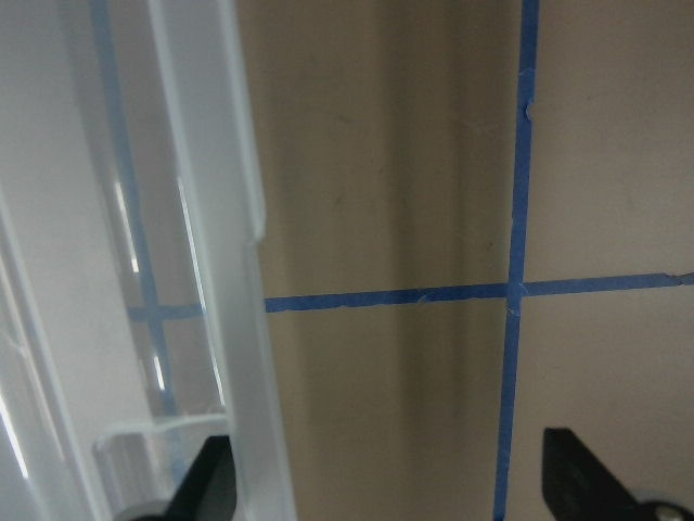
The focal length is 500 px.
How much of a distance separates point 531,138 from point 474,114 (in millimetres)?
39

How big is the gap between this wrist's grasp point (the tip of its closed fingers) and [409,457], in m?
0.234

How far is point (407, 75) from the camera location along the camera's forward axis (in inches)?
11.41

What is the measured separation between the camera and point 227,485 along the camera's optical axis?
0.135 metres

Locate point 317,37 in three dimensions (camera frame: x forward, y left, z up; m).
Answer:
(0.281, 0.018, 0.124)

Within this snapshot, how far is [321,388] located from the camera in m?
0.351

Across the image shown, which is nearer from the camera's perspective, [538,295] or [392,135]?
[392,135]

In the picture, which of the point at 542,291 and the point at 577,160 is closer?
the point at 577,160

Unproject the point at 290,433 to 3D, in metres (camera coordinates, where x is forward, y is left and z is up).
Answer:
(0.361, 0.042, -0.124)

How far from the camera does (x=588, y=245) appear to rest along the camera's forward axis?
0.330m

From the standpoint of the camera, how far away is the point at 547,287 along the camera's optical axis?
0.337 meters

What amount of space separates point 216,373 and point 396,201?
0.167 metres

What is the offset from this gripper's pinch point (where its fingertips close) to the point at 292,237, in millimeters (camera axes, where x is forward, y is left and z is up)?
(156, 47, 72)

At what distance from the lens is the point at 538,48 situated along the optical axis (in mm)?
289

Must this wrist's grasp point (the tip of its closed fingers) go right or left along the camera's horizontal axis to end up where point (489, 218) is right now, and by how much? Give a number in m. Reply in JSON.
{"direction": "right", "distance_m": 0.077}

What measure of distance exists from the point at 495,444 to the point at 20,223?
1.155 feet

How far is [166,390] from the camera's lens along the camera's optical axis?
0.343 metres

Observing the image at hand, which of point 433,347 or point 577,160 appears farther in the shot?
point 433,347

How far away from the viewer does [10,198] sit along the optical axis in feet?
0.970

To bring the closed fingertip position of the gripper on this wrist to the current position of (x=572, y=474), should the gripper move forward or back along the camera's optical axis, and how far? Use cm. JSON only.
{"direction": "back", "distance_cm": 3.4}

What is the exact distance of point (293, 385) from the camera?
1.145ft

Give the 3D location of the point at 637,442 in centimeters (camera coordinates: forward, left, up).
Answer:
(38.2, -21.9, -13.8)

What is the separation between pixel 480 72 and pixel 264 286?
18.4 centimetres

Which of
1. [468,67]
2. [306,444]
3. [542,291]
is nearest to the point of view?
[468,67]

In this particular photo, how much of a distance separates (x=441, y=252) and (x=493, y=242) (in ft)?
0.112

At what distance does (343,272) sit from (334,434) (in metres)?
0.124

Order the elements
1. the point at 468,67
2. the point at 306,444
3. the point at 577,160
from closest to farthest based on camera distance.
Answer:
the point at 468,67, the point at 577,160, the point at 306,444
